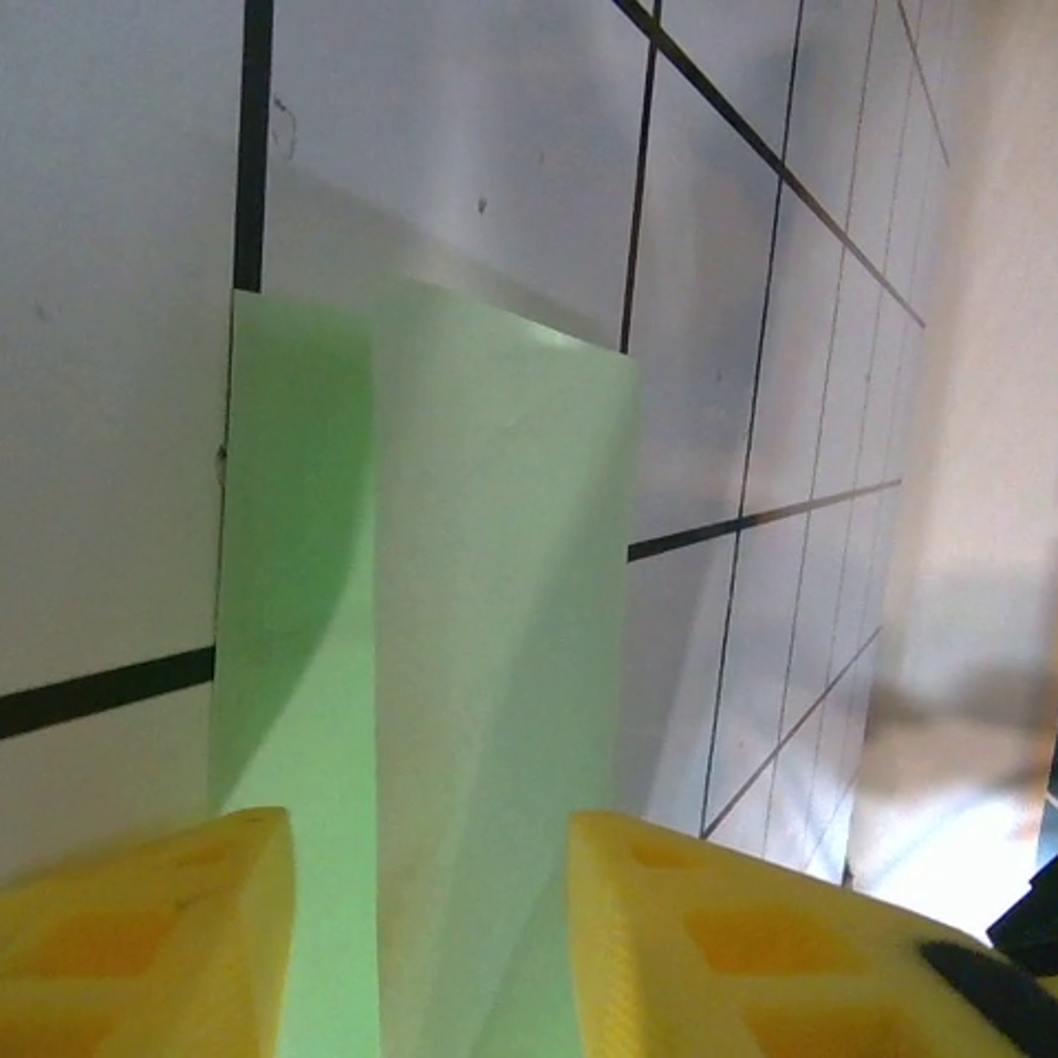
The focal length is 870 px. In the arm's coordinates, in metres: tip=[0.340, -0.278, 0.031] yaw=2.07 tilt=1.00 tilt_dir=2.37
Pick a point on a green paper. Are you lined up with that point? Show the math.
Green paper: pixel (292, 715)
Going straight down, the gripper lands at: (296, 803)
Offset right in the picture: about 0.001 m
Offset up in the picture: about 0.011 m
Picture right, in the arm's axes = (cos(yaw), sin(yaw)) = (cos(2.07), sin(2.07)) = (-0.479, 0.878)
Picture up, in the arm's axes = (-sin(yaw), cos(yaw)) = (-0.878, -0.479)
Move = offset right * picture right + offset up * picture up = 0.001 * (-0.479, 0.878) + 0.011 * (-0.878, -0.479) = (-0.010, -0.004) m
Goal = tip + move = (0.340, -0.278) + (-0.010, -0.004) = (0.330, -0.282) m
Distance to move = sqrt((-0.010)^2 + (-0.004)^2) = 0.011 m
Lined up (within 0.02 m)? 0.011 < 0.02, so yes
